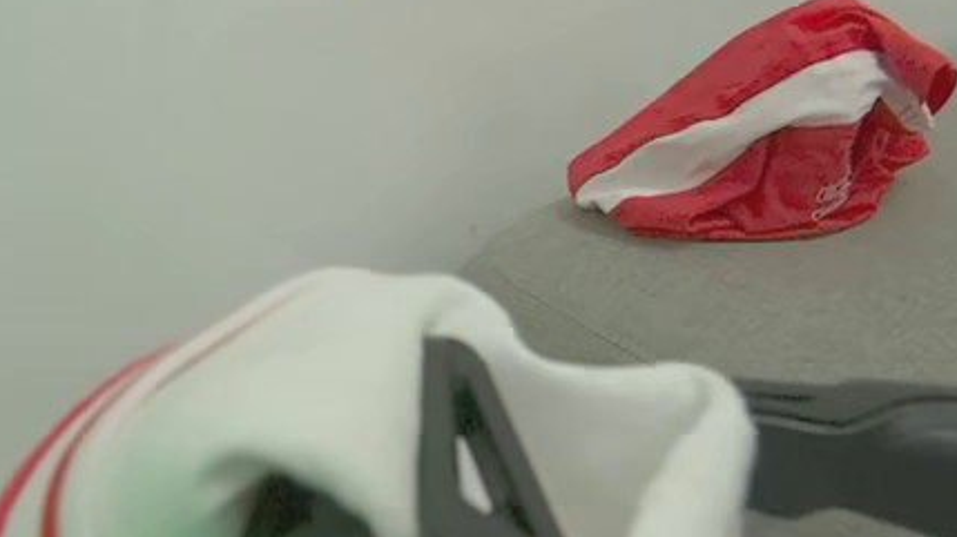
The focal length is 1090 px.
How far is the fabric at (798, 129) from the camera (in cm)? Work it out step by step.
Physical span ≈ 16.2 cm
Opposite edges: (658, 236), (918, 40)
Span in the image = √((918 - 658)² + (236 - 40)²) = 326 px
Depth = focal length · physical span / span in the image = 1090 · 16.2 / 326 = 54.2 cm
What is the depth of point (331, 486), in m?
0.080
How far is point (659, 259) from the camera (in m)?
0.604
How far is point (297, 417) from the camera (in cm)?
8.3
